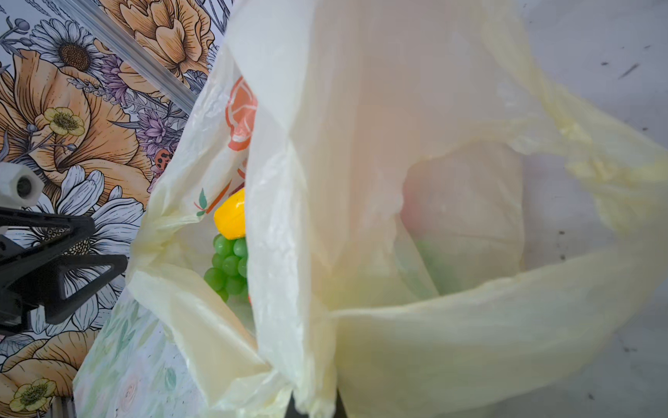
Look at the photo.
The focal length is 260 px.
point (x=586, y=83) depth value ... 174mm.
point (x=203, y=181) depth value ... 218mm.
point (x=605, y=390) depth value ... 109mm.
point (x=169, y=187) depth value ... 217mm.
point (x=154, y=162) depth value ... 669mm.
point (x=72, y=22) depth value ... 565mm.
